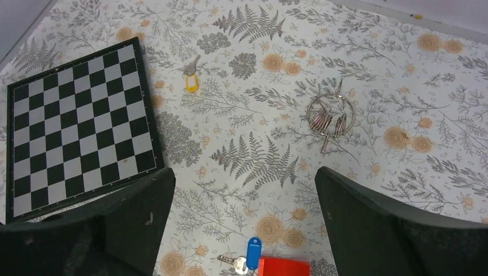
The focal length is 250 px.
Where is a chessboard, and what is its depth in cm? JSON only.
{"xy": [83, 146], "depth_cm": 47.8}
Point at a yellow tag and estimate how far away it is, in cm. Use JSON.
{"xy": [192, 81], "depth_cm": 50.5}
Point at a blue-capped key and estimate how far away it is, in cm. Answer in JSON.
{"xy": [253, 256], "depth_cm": 39.4}
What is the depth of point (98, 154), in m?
0.468
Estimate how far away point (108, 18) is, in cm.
59.6
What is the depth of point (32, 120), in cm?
51.4
